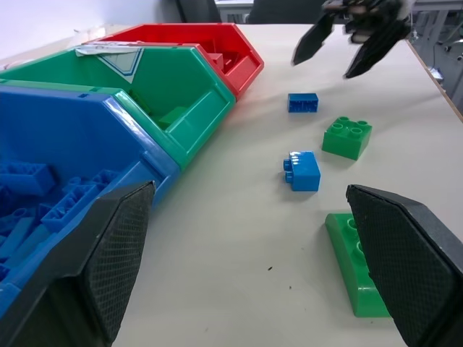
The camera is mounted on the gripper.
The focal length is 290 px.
What's the spatial distance between the small blue brick @ 301,166 and the green block @ 367,303?
A) 2.5 cm
B) 5.1 cm
C) 10.5 cm
C)

In terms of depth, which comes first from the camera: the small blue brick @ 301,166 or the green block @ 367,303?
A) the small blue brick
B) the green block
B)

the small blue brick @ 301,166, width
A) 0.6 cm
B) 0.3 cm
C) 1.2 cm
D) 2.4 cm
D)

